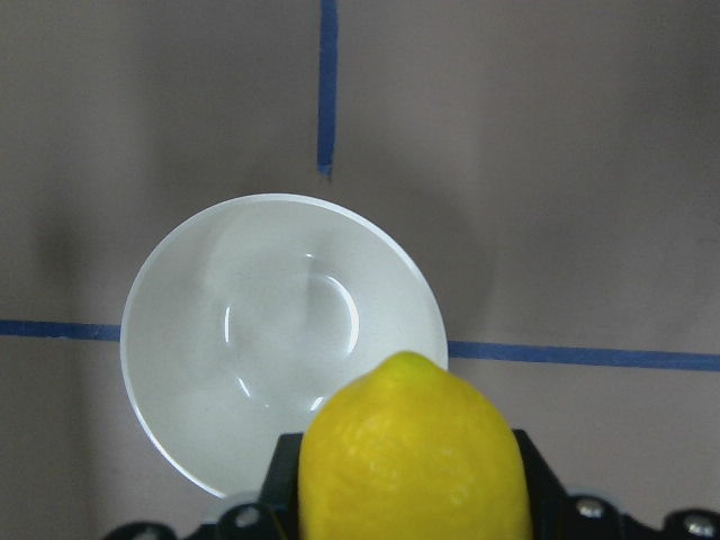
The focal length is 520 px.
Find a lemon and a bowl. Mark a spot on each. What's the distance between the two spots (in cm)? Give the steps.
Lemon: at (411, 456), depth ≈ 11.9 cm
Bowl: at (276, 297), depth ≈ 30.2 cm
Difference in the image plane ≈ 6.6 cm
Depth difference = 30.2 - 11.9 = 18.3 cm
Total distance = √(difference in the image plane² + depth difference²) = √(6.6² + 18.3²) = 19.5 cm
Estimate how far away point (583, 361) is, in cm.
29.9
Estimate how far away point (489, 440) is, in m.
0.127
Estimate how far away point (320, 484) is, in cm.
12.4
